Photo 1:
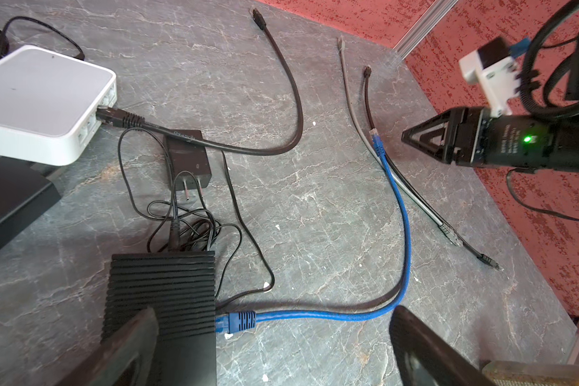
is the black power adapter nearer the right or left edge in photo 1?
left
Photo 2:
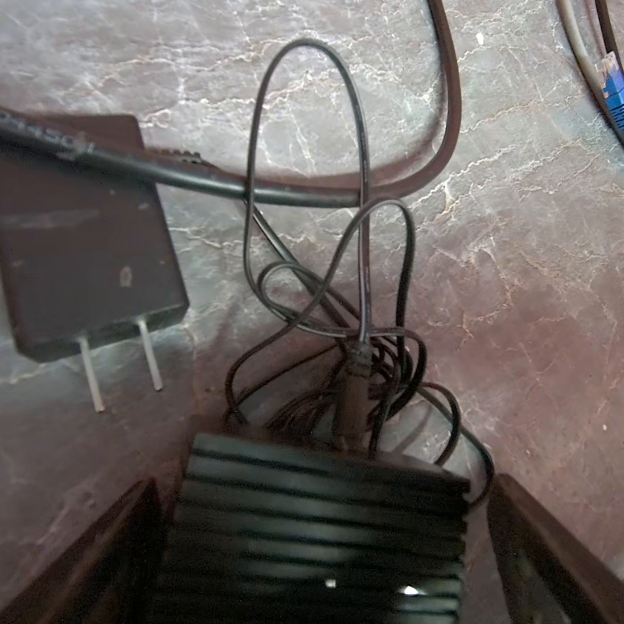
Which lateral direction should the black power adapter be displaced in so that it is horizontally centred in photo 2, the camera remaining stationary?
right
